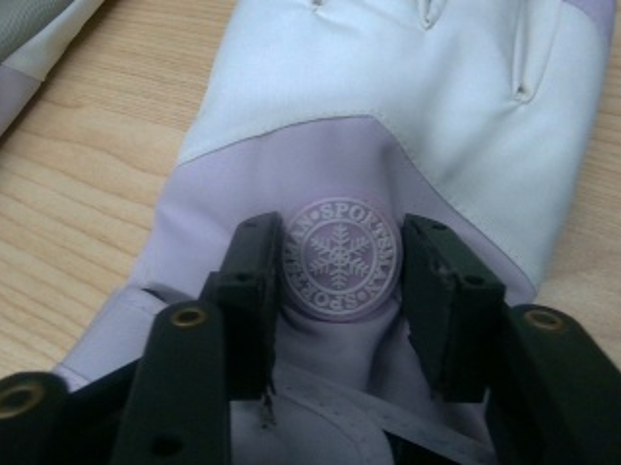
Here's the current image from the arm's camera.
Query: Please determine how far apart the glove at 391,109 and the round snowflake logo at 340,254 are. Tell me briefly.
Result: Roughly 1.5 inches in a straight line.
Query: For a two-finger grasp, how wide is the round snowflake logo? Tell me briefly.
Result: Looks like 1.0 inches.
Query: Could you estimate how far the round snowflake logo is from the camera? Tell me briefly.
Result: It's roughly 3.6 inches from the lens.
